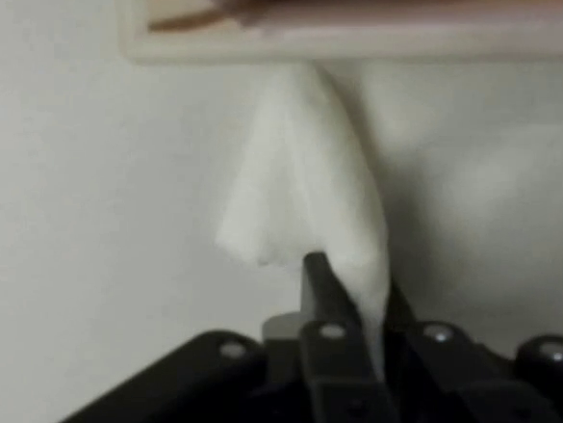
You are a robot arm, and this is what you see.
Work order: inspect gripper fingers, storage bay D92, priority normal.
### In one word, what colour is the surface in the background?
White

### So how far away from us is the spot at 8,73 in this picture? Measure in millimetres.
about 170mm

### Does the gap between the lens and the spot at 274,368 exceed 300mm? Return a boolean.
false

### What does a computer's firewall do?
Filters network traffic

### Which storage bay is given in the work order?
The work order gives storage bay D92.

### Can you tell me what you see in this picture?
A black gripper is holding a piece of soft white material, like a tissue or cloth, over a pale surface, with part of a light-rimmed object at the top edge.

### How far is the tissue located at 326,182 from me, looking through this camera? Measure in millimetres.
about 160mm

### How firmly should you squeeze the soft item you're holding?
Gently, to avoid tearing it

